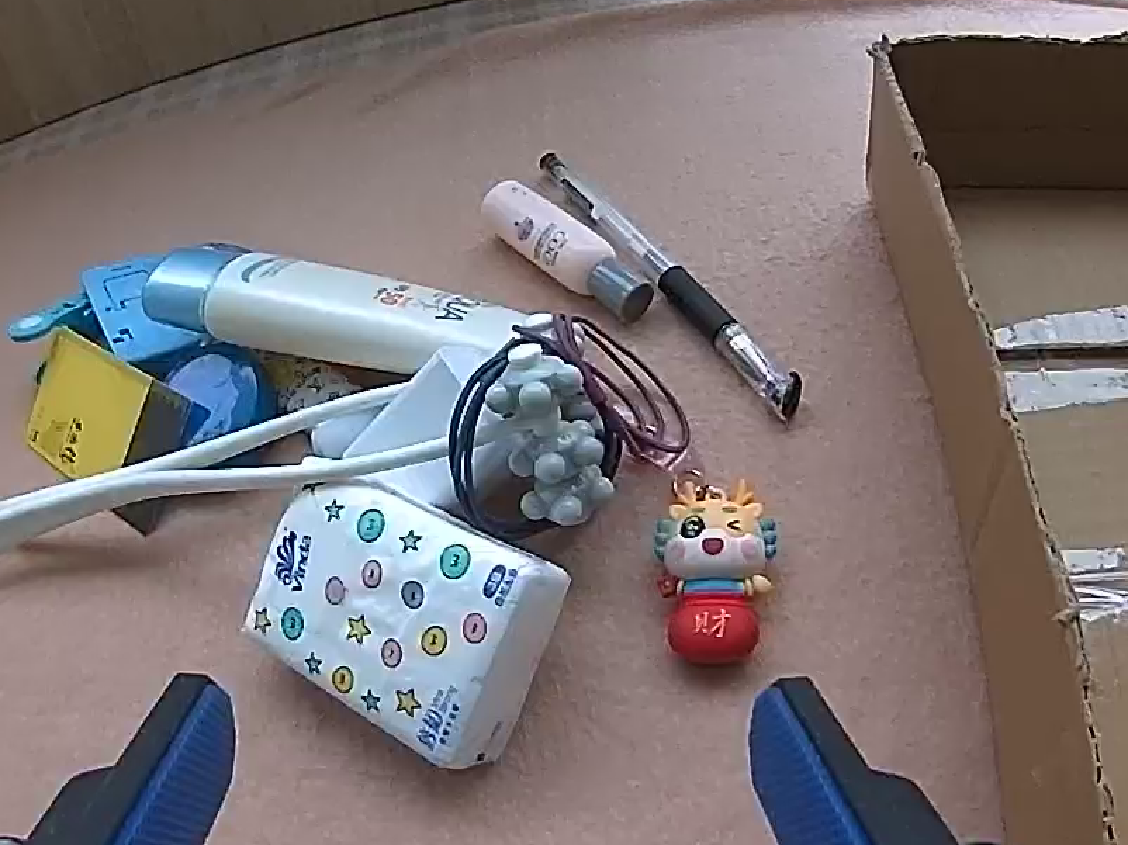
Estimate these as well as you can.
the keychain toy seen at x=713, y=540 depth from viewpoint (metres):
0.211
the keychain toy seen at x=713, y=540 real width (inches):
1.0
